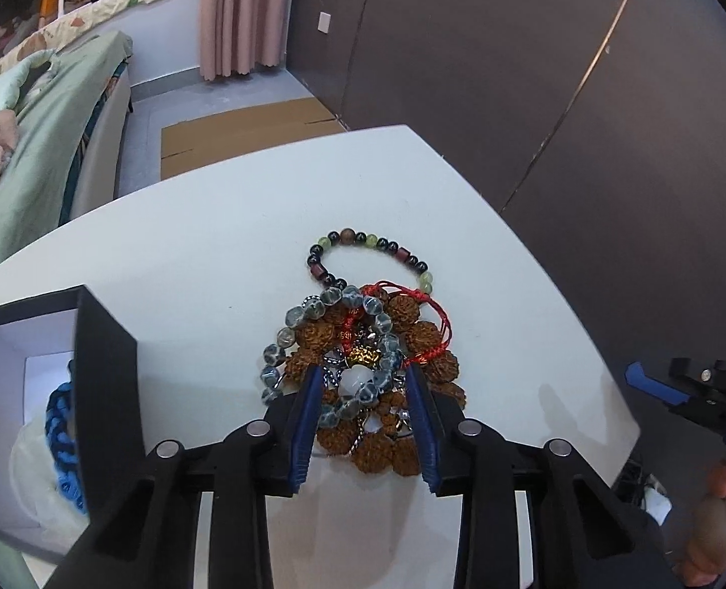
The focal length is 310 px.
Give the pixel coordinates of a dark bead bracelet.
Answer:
(369, 256)

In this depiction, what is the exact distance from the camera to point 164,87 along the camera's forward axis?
1.050 metres

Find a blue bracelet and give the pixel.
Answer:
[65,439]

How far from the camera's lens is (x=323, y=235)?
19.5cm

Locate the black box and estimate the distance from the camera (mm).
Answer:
(107,354), 98 mm

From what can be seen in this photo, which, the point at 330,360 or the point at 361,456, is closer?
the point at 361,456

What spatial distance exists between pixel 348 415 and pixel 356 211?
0.461ft

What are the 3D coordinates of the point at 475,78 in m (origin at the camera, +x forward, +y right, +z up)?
(0.519, 0.248, 0.476)

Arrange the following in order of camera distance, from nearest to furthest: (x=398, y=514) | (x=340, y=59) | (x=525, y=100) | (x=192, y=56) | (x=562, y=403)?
1. (x=398, y=514)
2. (x=562, y=403)
3. (x=525, y=100)
4. (x=340, y=59)
5. (x=192, y=56)

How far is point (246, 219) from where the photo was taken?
0.191 m

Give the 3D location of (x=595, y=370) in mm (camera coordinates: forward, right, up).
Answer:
(177, 174, -57)

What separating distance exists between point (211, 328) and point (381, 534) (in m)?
0.138

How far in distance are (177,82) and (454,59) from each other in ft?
4.563

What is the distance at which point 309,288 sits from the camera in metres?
0.175

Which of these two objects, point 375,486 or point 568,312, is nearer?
point 375,486

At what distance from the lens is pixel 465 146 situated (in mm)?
632

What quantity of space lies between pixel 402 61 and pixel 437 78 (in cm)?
15.3

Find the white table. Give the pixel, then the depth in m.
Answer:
(212, 254), 0.173 m

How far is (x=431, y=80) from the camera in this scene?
0.622 meters

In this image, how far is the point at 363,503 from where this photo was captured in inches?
4.78

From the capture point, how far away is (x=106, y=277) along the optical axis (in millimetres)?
148
